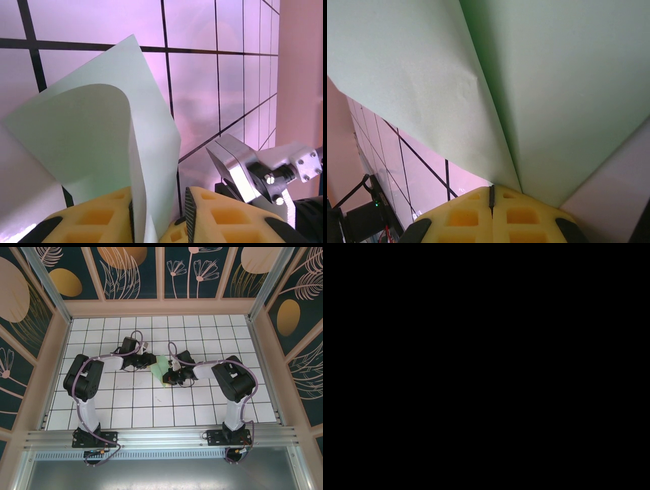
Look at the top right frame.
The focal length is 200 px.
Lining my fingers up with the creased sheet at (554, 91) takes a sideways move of 1.8 cm to the right.
